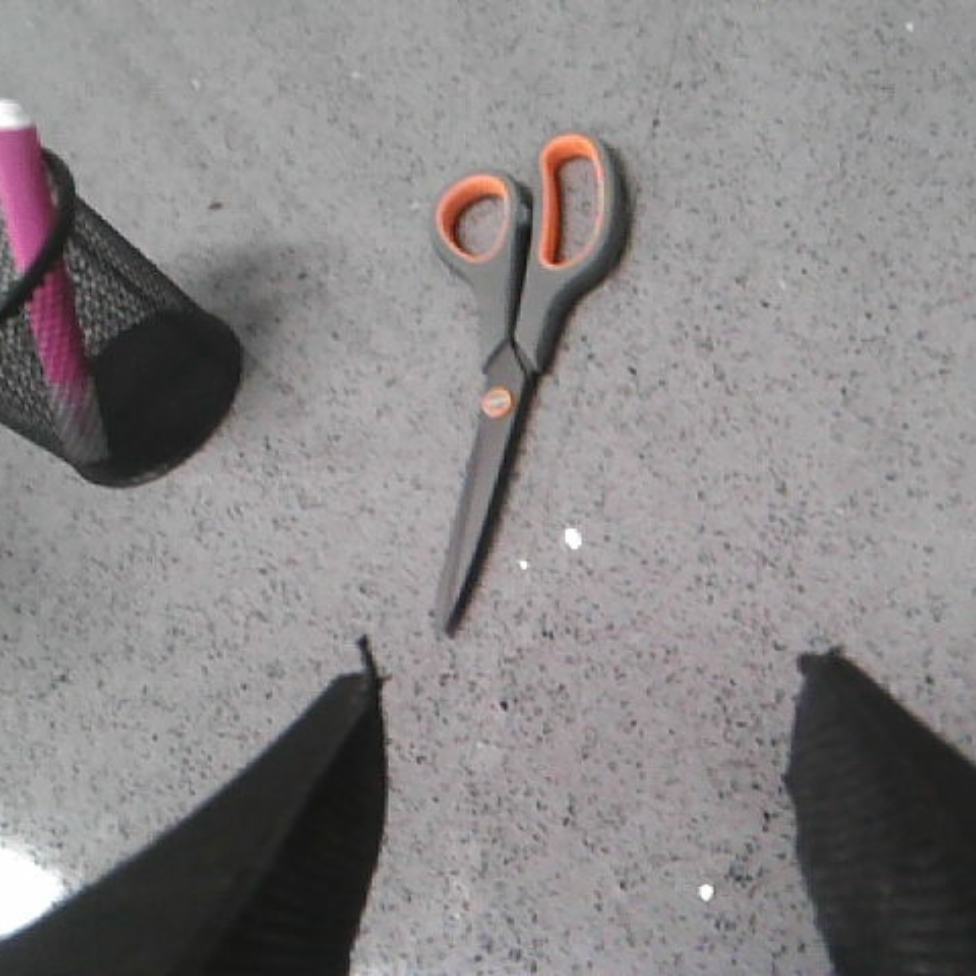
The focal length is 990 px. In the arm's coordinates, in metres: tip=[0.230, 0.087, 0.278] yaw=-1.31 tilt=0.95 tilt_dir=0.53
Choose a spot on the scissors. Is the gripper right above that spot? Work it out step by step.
Scissors: pixel (527, 285)
Where the gripper would land: (831, 909)
Offset right in the image: about -0.074 m
Offset up in the image: about 0.208 m
Image right, in the arm's axes = (cos(yaw), sin(yaw)) = (cos(-1.31), sin(-1.31)) = (0.258, -0.966)
Image up, in the arm's axes = (-sin(yaw), cos(yaw)) = (0.966, 0.258)
Move = offset right * image right + offset up * image up = -0.074 * (0.258, -0.966) + 0.208 * (0.966, 0.258) = (0.182, 0.125) m
Goal = tip + move = (0.230, 0.087) + (0.182, 0.125) = (0.412, 0.212) m
Length of the move = sqrt(0.182^2 + 0.125^2) = 0.221 m
Lined up (within 0.02 m)? 0.221 >= 0.02, so no
